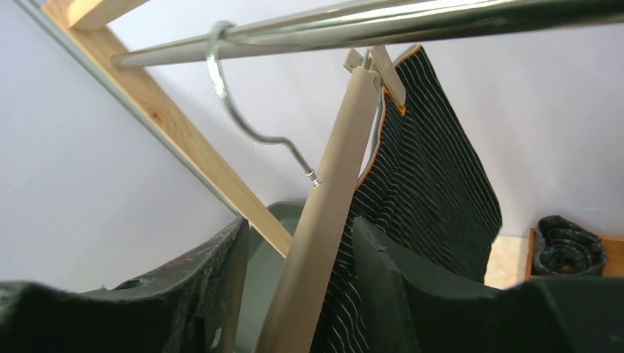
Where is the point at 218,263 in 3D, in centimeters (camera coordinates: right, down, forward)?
(-2.8, 2.5, 9.4)

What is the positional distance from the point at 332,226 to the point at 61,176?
2.353 ft

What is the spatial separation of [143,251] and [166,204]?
128 mm

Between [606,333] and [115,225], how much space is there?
0.856 meters

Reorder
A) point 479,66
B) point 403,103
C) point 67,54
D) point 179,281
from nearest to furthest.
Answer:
1. point 179,281
2. point 403,103
3. point 479,66
4. point 67,54

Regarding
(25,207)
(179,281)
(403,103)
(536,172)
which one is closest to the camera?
(179,281)

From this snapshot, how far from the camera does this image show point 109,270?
724mm

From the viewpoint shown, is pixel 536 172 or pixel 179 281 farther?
pixel 536 172

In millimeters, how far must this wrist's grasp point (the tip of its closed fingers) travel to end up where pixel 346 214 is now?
26

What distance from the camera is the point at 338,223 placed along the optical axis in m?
0.159

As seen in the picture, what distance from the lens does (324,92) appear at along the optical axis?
1.692ft

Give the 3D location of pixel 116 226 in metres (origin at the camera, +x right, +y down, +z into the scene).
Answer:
(-0.455, 0.110, 0.734)

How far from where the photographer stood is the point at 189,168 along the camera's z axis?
2.875 feet

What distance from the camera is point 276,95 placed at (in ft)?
1.855

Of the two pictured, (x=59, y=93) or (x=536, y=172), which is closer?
(x=536, y=172)

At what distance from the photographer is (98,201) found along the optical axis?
70.3 cm

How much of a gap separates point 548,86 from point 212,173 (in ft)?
1.245

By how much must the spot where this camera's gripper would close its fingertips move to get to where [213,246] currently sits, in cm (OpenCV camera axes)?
(-2.8, 0.2, -4.6)

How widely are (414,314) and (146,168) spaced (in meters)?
0.836

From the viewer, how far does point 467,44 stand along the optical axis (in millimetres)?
361

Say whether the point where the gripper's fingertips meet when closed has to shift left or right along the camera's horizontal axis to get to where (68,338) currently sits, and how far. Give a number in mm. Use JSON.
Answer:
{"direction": "left", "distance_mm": 27}

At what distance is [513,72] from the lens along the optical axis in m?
0.361

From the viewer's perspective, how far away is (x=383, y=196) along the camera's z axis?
0.617 feet

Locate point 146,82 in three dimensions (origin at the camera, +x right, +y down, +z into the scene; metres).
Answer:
(-0.127, -0.073, 0.241)

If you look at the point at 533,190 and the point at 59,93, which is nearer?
the point at 533,190

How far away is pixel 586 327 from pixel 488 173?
1.700 ft

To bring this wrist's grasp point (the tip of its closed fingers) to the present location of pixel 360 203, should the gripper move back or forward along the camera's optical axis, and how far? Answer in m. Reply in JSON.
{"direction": "forward", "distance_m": 0.027}
